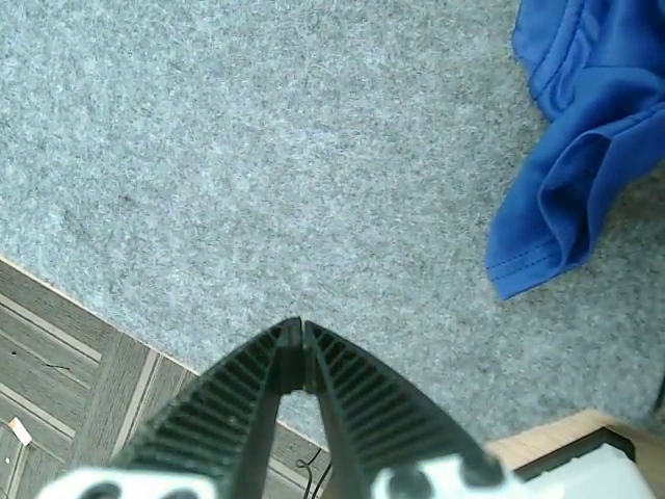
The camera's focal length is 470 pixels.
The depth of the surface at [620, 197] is 20.8 cm.
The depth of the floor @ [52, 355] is 110.7 cm.
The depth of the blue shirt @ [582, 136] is 17.4 cm.
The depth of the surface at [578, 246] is 20.0 cm.
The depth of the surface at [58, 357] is 110.4 cm.
